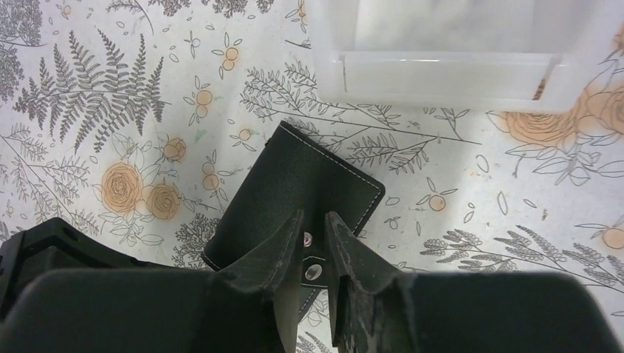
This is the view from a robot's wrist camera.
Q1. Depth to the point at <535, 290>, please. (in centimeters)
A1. Around 3.2 centimeters

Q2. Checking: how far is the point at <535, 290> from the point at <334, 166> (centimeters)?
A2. Around 15.2 centimeters

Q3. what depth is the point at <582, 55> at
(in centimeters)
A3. Around 12.6 centimeters

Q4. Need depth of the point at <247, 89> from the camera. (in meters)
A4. Around 0.220 meters

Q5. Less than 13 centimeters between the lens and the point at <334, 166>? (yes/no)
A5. No

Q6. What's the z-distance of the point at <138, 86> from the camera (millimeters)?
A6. Around 245 millimeters

